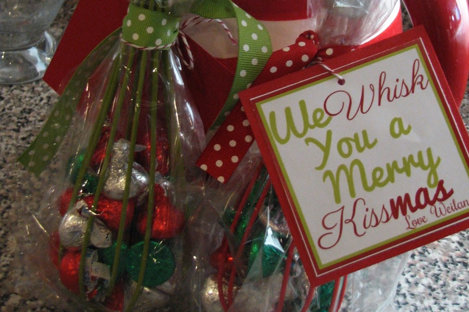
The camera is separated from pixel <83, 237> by 43 centimetres.
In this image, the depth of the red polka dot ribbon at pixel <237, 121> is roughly 43 centimetres.
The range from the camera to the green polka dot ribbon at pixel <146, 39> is 42 centimetres.
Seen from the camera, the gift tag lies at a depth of 42 centimetres.
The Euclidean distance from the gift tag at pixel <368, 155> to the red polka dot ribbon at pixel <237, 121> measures 5 centimetres.
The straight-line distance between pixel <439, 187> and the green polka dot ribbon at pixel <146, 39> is 13 centimetres.
